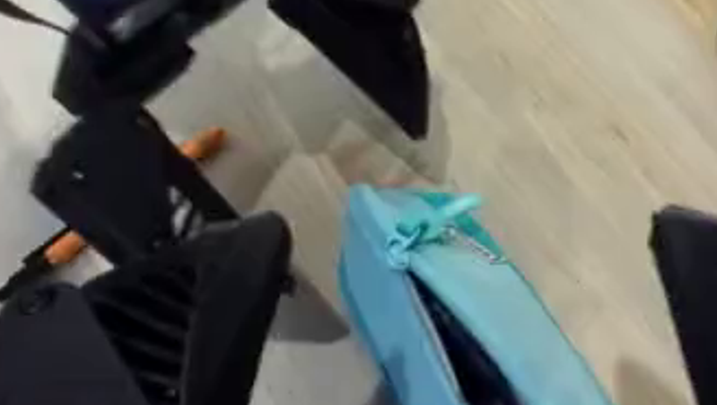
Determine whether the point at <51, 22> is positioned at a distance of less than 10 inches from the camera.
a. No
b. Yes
a. No
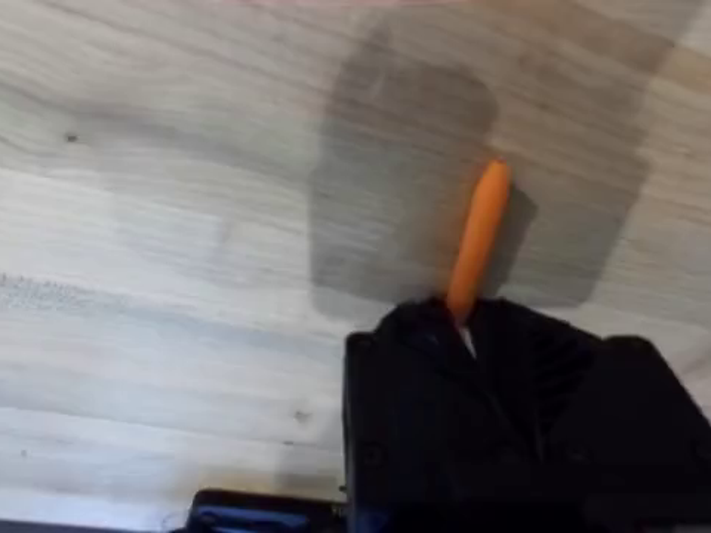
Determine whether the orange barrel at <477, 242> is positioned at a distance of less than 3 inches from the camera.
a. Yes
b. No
b. No
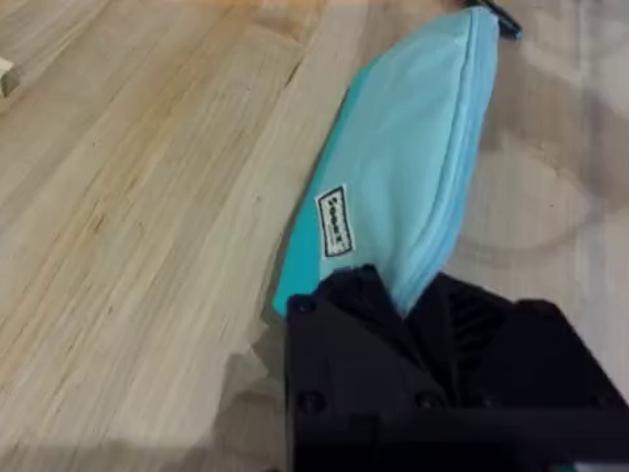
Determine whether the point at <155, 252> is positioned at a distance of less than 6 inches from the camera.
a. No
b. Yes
a. No
